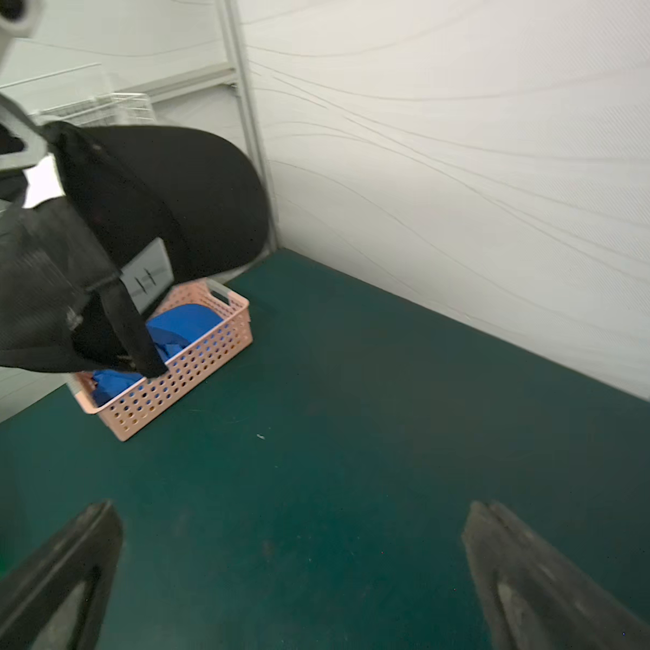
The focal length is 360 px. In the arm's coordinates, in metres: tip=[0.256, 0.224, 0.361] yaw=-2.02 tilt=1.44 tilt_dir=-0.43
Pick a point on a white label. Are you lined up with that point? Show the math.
White label: at (150, 272)
Going straight down, the gripper lands: below the picture
Offset right in the picture ≈ -0.096 m
Offset up in the picture ≈ 0.168 m
Picture right, in the arm's axes = (cos(yaw), sin(yaw)) = (cos(-2.02), sin(-2.02)) = (-0.434, -0.901)
Picture up, in the arm's axes = (-sin(yaw), cos(yaw)) = (0.901, -0.434)
Move = offset right × picture right + offset up × picture up = -0.096 × (-0.434, -0.901) + 0.168 × (0.901, -0.434) = (0.193, 0.014) m
Target = tip + move = (0.256, 0.224) + (0.193, 0.014) = (0.449, 0.238) m
Length of the move = √(0.193² + 0.014²) = 0.194 m
Lined up (within 0.02 m)? 0.194 ≥ 0.02, so no
